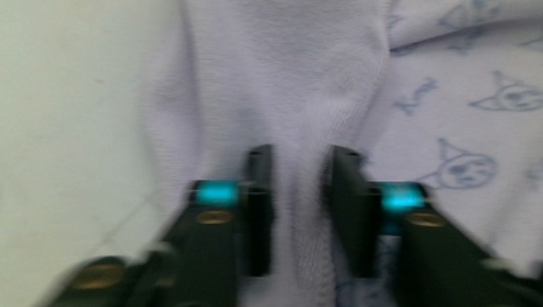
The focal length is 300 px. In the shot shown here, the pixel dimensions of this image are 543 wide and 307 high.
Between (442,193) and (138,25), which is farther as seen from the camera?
(138,25)

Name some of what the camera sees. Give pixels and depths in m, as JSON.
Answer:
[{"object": "garment", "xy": [291, 75], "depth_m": 0.127}]

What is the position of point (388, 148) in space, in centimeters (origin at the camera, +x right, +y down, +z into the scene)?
(4.3, -0.2, 10.8)

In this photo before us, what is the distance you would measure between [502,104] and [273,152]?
0.318ft

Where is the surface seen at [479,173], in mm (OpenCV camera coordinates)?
(69, 7, 97)

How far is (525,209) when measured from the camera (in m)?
0.09

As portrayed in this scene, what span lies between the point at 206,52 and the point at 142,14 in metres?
0.09

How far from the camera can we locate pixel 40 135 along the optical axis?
5.31 inches

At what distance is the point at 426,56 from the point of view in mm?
144

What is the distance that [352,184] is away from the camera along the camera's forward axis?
81mm

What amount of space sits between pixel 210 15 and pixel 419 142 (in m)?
0.10

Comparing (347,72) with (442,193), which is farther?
(347,72)

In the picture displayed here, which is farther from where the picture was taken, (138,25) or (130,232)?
(138,25)

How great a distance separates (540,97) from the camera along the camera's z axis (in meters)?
0.12

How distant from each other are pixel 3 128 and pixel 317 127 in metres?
0.14

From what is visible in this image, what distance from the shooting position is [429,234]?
0.214 feet

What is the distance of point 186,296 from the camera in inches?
1.90

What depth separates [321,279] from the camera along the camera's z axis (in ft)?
0.28
